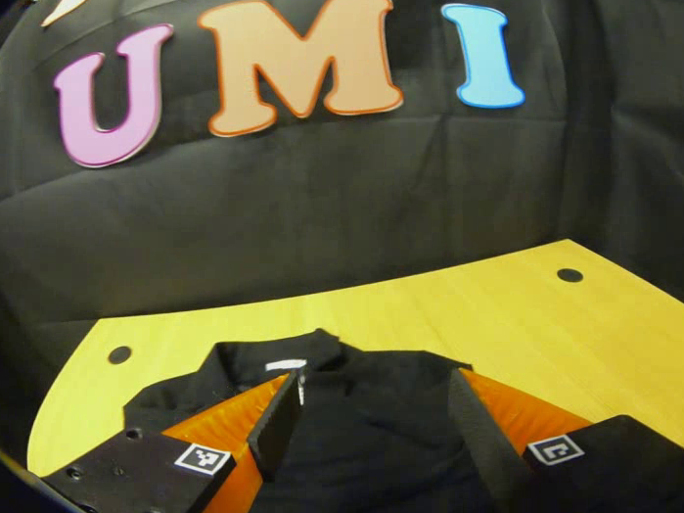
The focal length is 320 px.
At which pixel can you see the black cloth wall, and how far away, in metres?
(330, 201), 0.534 metres

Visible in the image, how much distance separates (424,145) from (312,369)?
0.449m

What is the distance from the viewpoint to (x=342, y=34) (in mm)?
397

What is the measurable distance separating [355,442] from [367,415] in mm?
37

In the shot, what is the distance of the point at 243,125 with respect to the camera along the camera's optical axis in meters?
0.456

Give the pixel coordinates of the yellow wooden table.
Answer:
(624,348)

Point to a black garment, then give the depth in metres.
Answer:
(369, 454), 0.222 metres

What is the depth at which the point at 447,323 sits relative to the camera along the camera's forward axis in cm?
42.8

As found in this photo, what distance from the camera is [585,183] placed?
567 mm

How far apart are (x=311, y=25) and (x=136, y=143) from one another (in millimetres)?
386

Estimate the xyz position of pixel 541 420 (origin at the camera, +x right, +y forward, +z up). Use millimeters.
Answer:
(69, 78, -68)

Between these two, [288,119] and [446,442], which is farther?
[288,119]

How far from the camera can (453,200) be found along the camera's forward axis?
55.6 cm

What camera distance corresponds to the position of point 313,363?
333mm

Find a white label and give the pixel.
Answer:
(287, 365)

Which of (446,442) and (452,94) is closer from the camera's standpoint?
(446,442)

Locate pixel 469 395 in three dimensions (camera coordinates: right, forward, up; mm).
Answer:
(52, 111, -67)

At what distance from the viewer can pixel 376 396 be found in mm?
291

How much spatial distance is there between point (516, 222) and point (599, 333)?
344 millimetres

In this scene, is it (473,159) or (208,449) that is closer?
(208,449)

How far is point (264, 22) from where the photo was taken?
367 mm
